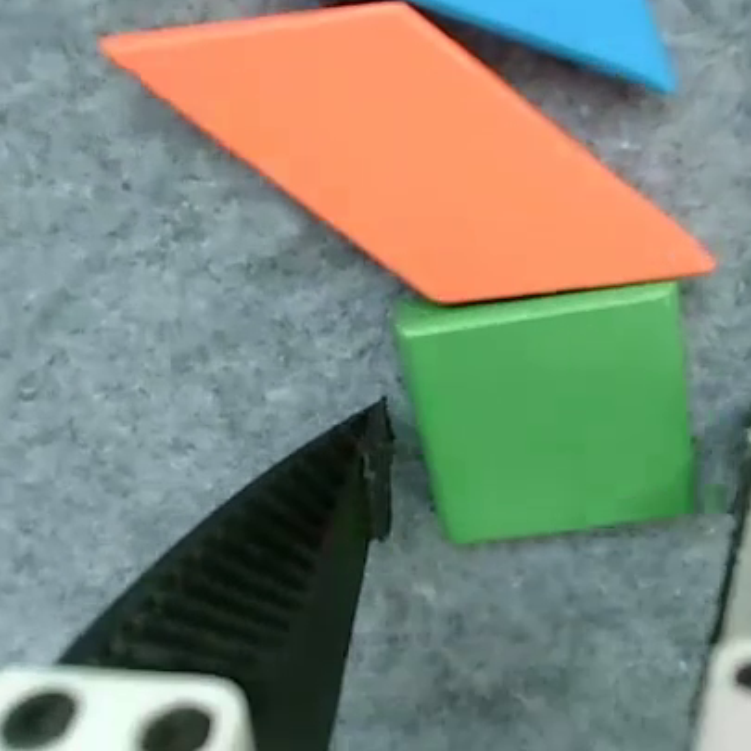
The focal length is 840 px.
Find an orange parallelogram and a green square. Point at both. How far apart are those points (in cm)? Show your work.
Orange parallelogram: pixel (403, 147), depth ≈ 9.5 cm
Green square: pixel (547, 410), depth ≈ 10.6 cm
Difference in the image plane ≈ 3.6 cm
Depth difference = 10.6 - 9.5 = 1.1 cm
Straight-line distance = √(difference in the image plane² + depth difference²) = √(3.6² + 1.1²) = 3.8 cm
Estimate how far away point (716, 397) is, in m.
0.12
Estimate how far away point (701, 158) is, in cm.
10.4
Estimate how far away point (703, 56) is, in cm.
9.9
